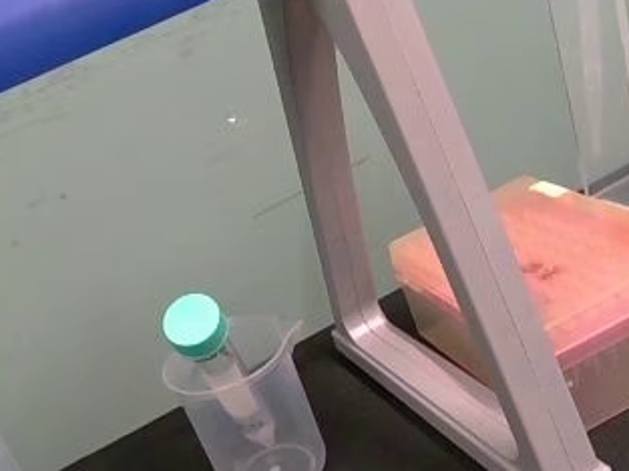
Comparing pixel x=163, y=190 and pixel x=507, y=103, the smaller distance from the camera belongs to pixel x=163, y=190.
The distance of pixel x=507, y=103 from pixel x=163, y=190 is about 0.34 m.
For pixel x=360, y=415 versus pixel x=61, y=315, closer to the camera is pixel x=360, y=415.
The straight-line distance between pixel x=61, y=315 and pixel x=360, y=415 is 0.39 m.
A straight line from pixel x=627, y=73 to pixel x=433, y=327 would be 0.13 m long.
In camera coordinates, pixel x=533, y=220 has a depth of 0.36 m.
Depth comparison of pixel x=433, y=327 and pixel x=627, y=73: the farther is pixel x=433, y=327.
